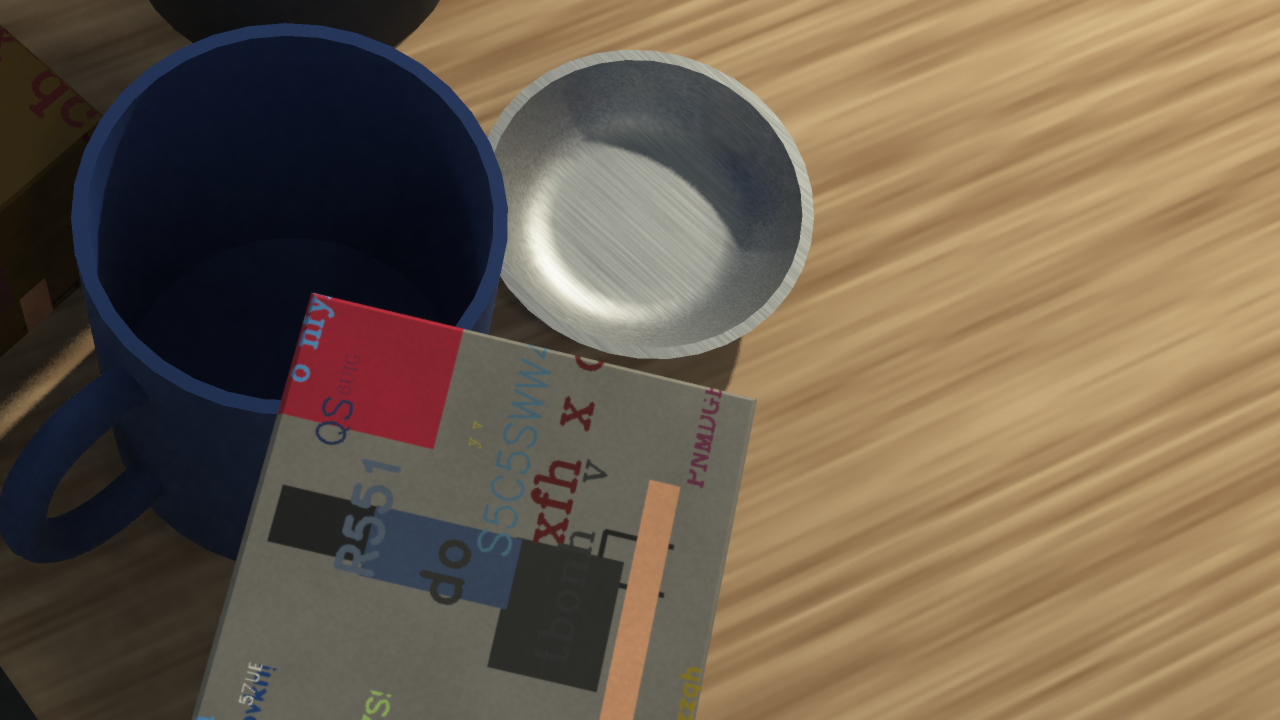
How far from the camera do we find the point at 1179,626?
576 millimetres

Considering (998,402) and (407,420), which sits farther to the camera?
(998,402)

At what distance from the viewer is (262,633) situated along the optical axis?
1.055 feet

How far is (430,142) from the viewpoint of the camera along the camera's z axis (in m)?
0.51

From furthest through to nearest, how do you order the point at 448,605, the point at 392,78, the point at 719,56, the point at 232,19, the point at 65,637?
the point at 719,56, the point at 232,19, the point at 65,637, the point at 392,78, the point at 448,605

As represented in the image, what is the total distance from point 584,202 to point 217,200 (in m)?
0.10

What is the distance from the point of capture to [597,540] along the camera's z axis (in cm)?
33.3

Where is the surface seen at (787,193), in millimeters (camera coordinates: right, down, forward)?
(38, -42, 590)

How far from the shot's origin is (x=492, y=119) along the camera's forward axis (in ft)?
1.98

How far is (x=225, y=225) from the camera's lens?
1.841 ft

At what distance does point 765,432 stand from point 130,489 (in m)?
0.16

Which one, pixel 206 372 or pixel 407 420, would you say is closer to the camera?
pixel 407 420

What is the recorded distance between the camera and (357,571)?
0.33 m

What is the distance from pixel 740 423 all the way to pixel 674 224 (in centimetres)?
25.5

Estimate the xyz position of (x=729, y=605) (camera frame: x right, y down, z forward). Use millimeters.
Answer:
(22, 60, 562)

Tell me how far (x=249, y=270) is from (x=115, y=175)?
0.288ft

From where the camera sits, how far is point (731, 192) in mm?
599
